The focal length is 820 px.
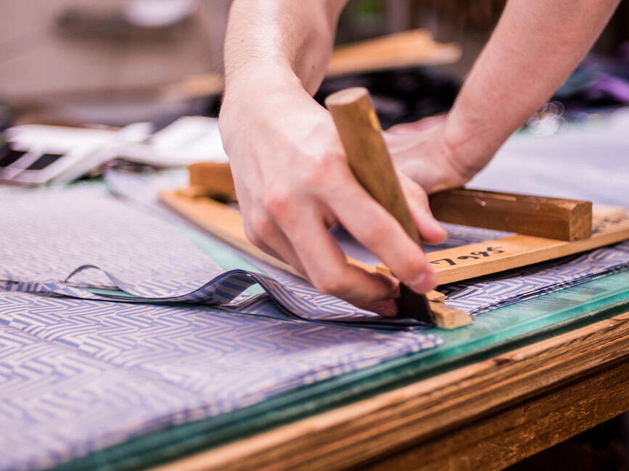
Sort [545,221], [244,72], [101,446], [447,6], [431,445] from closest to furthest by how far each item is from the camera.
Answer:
[101,446] < [431,445] < [244,72] < [545,221] < [447,6]

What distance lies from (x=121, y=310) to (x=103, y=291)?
49 mm

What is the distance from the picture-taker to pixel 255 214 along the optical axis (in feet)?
1.55

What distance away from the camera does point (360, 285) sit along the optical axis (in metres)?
0.46

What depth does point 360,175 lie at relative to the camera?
44 cm

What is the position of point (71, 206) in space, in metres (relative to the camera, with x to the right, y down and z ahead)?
(-0.28, -0.03, 0.96)

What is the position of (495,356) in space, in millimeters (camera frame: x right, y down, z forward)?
(106, 71, 476)

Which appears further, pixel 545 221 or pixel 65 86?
pixel 65 86

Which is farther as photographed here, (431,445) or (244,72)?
(244,72)

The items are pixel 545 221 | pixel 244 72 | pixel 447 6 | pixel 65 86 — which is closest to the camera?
pixel 244 72

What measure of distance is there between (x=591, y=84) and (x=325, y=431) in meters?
1.85

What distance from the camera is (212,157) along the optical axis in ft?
4.19

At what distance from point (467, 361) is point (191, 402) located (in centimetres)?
17

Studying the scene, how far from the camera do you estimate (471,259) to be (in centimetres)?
60

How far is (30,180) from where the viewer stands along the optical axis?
114 centimetres

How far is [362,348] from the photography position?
448mm

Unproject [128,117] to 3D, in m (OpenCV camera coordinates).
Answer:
(-0.40, -0.26, 1.78)

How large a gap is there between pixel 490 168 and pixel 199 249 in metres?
0.59

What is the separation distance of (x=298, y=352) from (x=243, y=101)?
16 cm

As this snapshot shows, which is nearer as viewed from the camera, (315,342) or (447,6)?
(315,342)

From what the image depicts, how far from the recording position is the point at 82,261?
0.70 meters

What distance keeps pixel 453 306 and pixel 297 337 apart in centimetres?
12

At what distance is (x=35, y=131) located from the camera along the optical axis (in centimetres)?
138
